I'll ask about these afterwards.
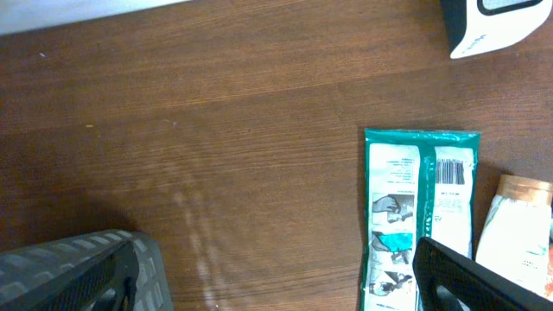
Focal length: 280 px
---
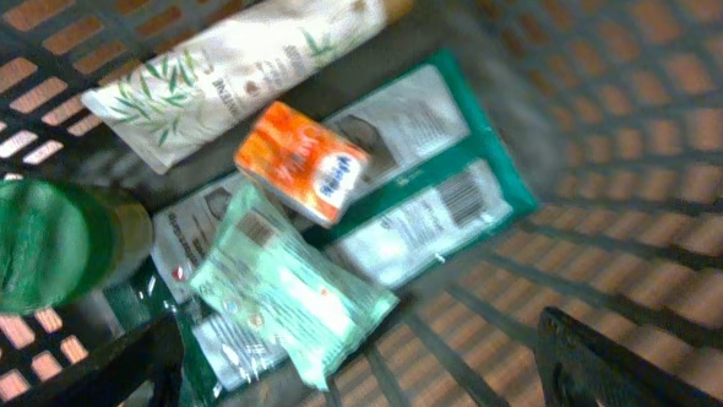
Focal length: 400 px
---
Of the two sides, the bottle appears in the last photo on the left.
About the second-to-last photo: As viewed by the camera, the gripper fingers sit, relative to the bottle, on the left.
